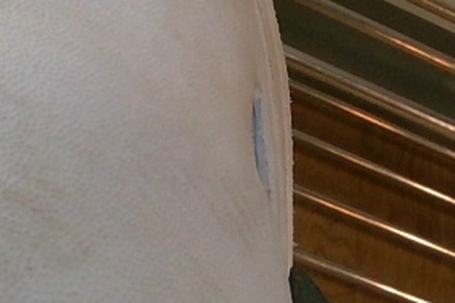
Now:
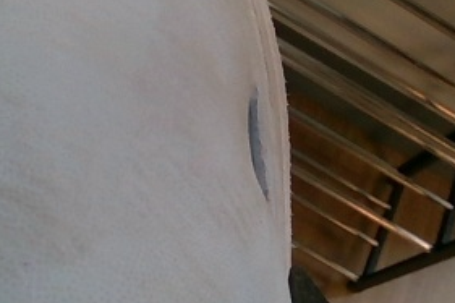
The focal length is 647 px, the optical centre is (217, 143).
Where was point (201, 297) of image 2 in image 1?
moved
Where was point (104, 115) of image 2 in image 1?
moved
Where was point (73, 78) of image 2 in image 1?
moved
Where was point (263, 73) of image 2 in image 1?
moved
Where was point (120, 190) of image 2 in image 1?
moved
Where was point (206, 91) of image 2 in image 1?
moved
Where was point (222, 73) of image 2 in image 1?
moved
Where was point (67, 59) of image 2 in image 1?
moved
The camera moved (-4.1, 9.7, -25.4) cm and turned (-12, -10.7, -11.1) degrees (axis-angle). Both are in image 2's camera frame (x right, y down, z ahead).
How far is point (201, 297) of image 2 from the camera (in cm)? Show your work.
Same point in image 1: it moved, so can't triangulate
Estimated depth ≈ 6.6 cm
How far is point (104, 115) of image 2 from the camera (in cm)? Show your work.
Same point in image 1: it moved, so can't triangulate
Estimated depth ≈ 6.5 cm
